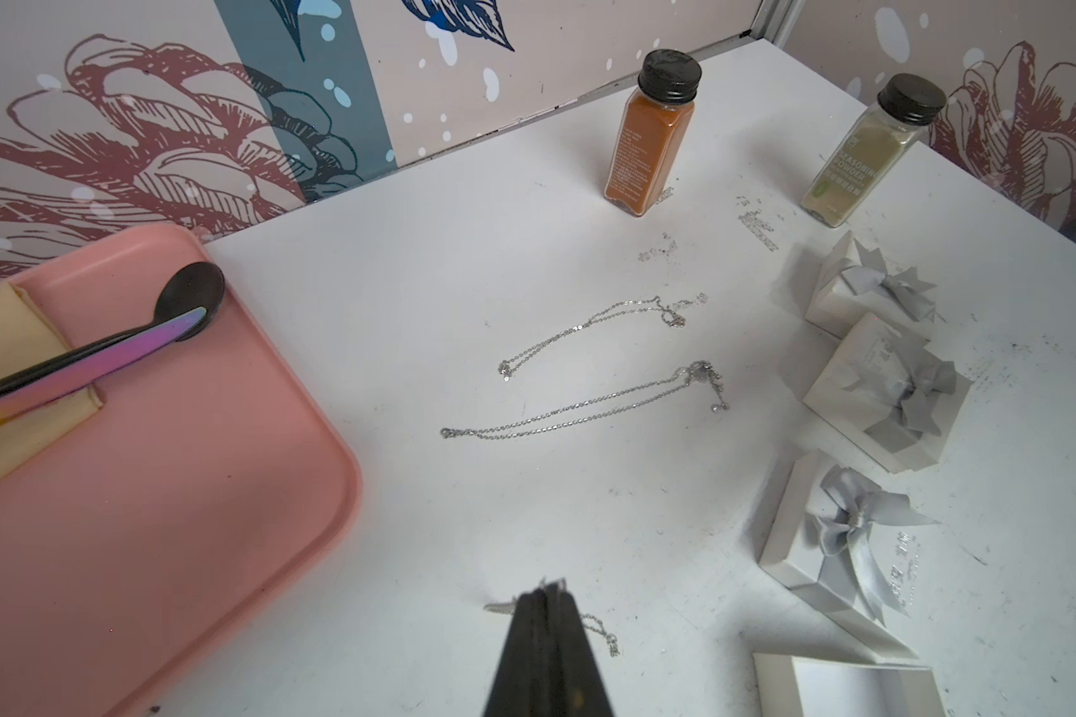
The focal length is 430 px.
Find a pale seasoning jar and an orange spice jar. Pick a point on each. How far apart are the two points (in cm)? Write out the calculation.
Pale seasoning jar: pixel (870, 158), depth ≈ 34.4 cm
Orange spice jar: pixel (649, 151), depth ≈ 32.7 cm
Gap across the image ≈ 18.4 cm
Depth gap = 34.4 - 32.7 = 1.7 cm
Total distance = √(gap across the image² + depth gap²) = √(18.4² + 1.7²) = 18.5 cm
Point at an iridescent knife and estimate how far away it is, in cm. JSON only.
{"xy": [155, 340], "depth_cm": 26.2}
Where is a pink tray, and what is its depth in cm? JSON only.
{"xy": [203, 490], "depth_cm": 23.3}
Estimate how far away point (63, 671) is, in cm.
19.2
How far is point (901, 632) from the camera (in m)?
0.238
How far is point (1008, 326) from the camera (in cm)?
36.0
